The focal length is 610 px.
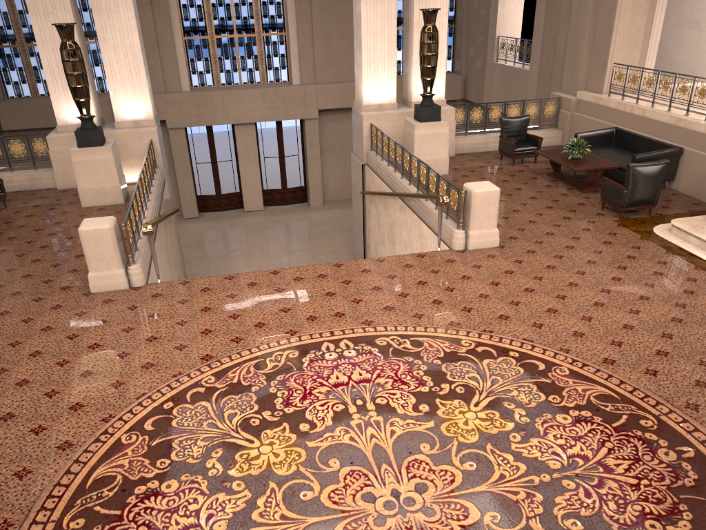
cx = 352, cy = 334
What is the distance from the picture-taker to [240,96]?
17.5m

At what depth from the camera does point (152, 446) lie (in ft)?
15.9

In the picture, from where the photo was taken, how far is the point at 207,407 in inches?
208

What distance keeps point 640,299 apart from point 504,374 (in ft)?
7.67

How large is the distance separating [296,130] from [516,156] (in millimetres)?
9028

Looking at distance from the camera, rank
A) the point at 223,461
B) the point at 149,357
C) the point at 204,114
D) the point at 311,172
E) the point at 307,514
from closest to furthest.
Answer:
the point at 307,514 → the point at 223,461 → the point at 149,357 → the point at 204,114 → the point at 311,172

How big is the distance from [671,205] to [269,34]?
13.0 meters

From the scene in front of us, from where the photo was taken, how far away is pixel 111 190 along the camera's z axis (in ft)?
34.1

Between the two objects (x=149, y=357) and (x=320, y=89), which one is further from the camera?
(x=320, y=89)

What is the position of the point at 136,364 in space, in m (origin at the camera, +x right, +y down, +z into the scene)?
(-2.11, 0.29, 5.92)

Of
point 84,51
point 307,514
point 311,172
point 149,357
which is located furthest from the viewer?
point 311,172

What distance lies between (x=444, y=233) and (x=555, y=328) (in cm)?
272

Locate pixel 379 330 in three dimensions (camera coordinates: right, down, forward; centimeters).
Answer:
(28, -5, 640)

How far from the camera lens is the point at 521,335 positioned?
621cm

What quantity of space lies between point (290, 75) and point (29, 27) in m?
7.14

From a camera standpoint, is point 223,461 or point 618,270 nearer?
point 223,461

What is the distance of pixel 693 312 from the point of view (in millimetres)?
6513

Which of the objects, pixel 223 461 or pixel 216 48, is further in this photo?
pixel 216 48

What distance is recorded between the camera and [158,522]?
4151mm

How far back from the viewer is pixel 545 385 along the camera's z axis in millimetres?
5436

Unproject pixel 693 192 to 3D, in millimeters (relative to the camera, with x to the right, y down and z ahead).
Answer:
(5567, -2326, 9918)

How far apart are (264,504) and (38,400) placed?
2.56m

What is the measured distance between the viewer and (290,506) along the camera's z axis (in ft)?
13.9
